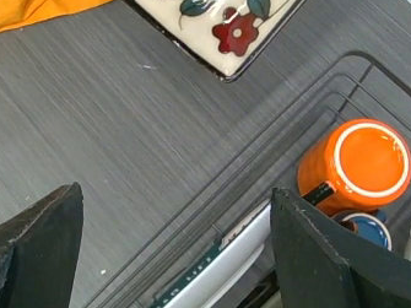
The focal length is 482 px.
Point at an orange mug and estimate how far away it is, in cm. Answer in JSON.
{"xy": [356, 166], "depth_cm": 43.3}
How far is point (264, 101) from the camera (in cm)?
56.7
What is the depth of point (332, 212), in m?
0.475
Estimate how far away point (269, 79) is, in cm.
57.7
